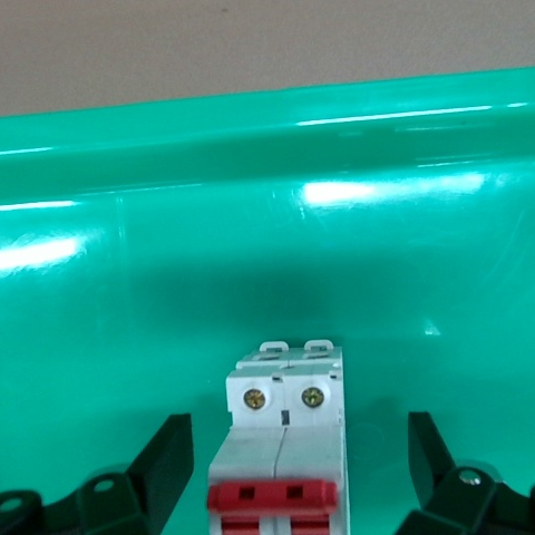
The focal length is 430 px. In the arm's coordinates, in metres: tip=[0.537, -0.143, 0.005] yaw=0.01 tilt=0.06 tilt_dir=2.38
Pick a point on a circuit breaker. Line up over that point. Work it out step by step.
Circuit breaker: at (283, 440)
Where the gripper would land: (299, 426)
Gap right in the image ≈ 0.000 m
Gap up in the image ≈ 0.012 m, ignoring height (the point only appears below the landing spot because of the viewpoint)
Image right, in the arm's axes = (cos(yaw), sin(yaw)) = (cos(0.01), sin(0.01)) = (1.000, 0.010)
Image up, in the arm's axes = (-sin(yaw), cos(yaw)) = (-0.010, 1.000)
Move = gap right · image right + gap up · image up = 0.000 · (1.000, 0.010) + 0.012 · (-0.010, 1.000) = (0.000, 0.012) m
Goal = tip + move = (0.537, -0.143) + (0.000, 0.012) = (0.537, -0.131) m
Length of the move = √(0.000² + 0.012²) = 0.012 m
Already lined up (within 0.02 m)? 0.012 < 0.02, so yes
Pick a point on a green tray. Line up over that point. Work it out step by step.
Green tray: at (470, 280)
Where the gripper would land: (299, 426)
Gap right in the image ≈ 0.068 m
Gap up in the image ≈ 0.054 m
Image right, in the arm's axes = (cos(yaw), sin(yaw)) = (cos(0.01), sin(0.01)) = (1.000, 0.010)
Image up, in the arm's axes = (-sin(yaw), cos(yaw)) = (-0.010, 1.000)
Move = gap right · image right + gap up · image up = 0.068 · (1.000, 0.010) + 0.054 · (-0.010, 1.000) = (0.067, 0.055) m
Goal = tip + move = (0.537, -0.143) + (0.067, 0.055) = (0.604, -0.088) m
Length of the move = √(0.067² + 0.055²) = 0.087 m
Already lined up (within 0.02 m)? 0.087 ≥ 0.02, so no
